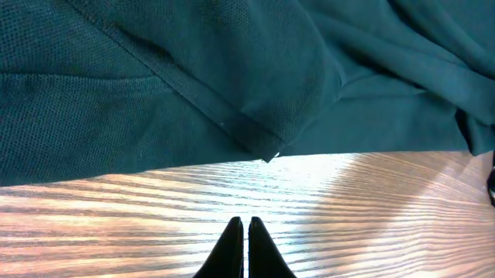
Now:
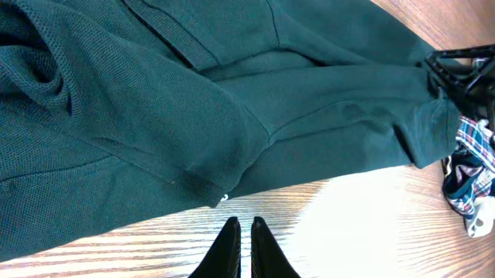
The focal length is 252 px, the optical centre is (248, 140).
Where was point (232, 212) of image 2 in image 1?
[282, 170]
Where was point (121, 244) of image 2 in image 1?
[162, 189]
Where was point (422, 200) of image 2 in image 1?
[466, 189]
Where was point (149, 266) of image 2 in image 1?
[190, 218]
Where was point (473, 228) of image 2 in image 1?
out of view
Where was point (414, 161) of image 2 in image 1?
[472, 148]
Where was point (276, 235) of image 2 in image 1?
[322, 203]
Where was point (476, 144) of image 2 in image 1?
out of view
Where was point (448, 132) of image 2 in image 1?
out of view
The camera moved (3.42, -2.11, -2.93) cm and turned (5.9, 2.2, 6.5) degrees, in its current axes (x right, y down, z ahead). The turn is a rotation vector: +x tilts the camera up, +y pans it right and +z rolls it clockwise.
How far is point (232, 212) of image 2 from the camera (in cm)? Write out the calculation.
Same point in image 1: (282, 170)
Lens distortion: small
Without the rotation = (282, 170) rotated by (-5.9, -2.2, -6.5) degrees = (277, 193)
Shift in x = 277 − 232 = 45 px
Pixels from centre = 277 − 248 = 29 px
Depth = (focal length × move right − pixels from centre × move ahead) / shift = (252 × 3.42 − 29 × (-2.93)) / 45 = (861.84 − (-84.97)) / 45 = 946.81 / 45 = 21.0 cm
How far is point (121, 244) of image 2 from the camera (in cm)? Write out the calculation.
Same point in image 1: (162, 189)
Lens distortion: small
Without the rotation = (162, 189) rotated by (-5.9, -2.2, -6.5) degrees = (156, 228)
Shift in x = 156 − 121 = 35 px
Pixels from centre = 156 − 248 = -92 px
Depth = (focal length × move right − pixels from centre × move ahead) / shift = (252 × 3.42 − (-92) × (-2.93)) / 35 = (861.84 − 269.56) / 35 = 592.28 / 35 = 16.9 cm
